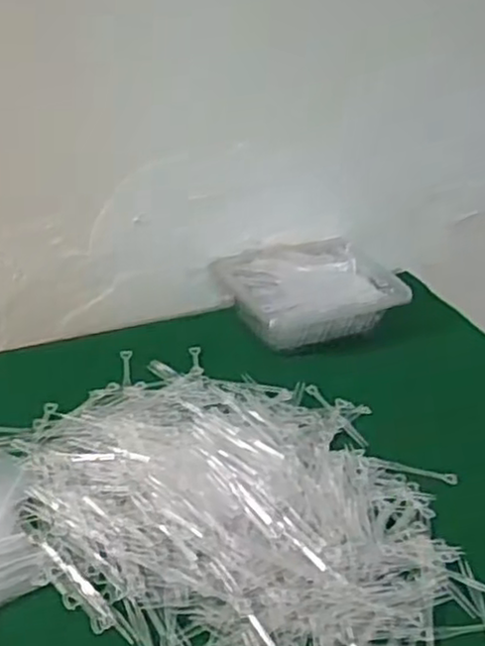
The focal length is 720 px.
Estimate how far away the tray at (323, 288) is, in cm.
77.8
